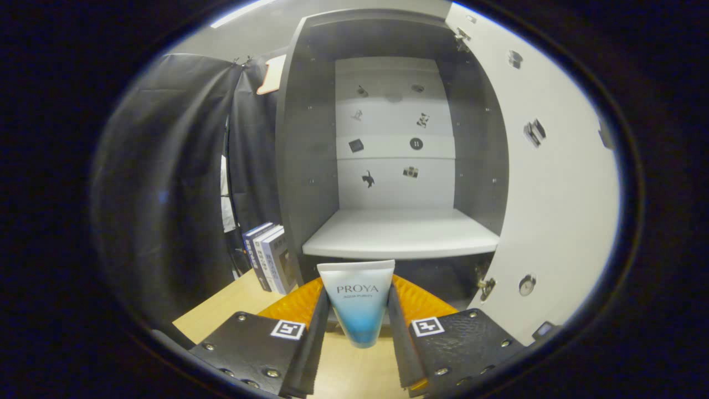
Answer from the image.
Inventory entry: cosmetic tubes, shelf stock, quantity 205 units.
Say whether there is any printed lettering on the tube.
Yes, the tube has lettering printed on it.
is the cabinet at column 311, row 138 behind the pale back panel at column 395, row 132 depth-wise
Answer yes or no.
no
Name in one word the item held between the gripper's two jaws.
Tube
How much more remote from the camera is the white shelf at column 399, row 235 than the white-and-blue tube at column 359, row 301?
Estimated 0.184 m.
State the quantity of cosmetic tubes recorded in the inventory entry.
The recorded quantity is 205 units.
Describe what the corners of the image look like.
The corners are black because the view is a rounded fisheye circle.
